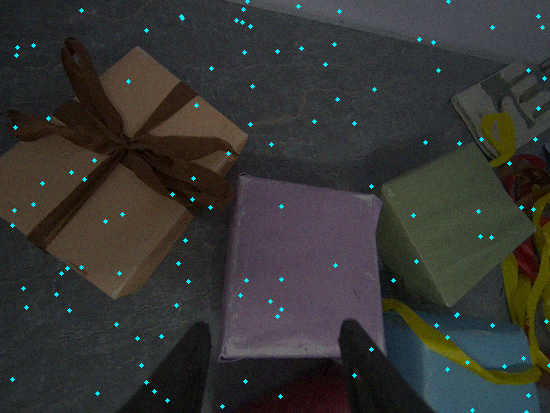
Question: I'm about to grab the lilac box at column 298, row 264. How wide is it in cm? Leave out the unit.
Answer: 12.9

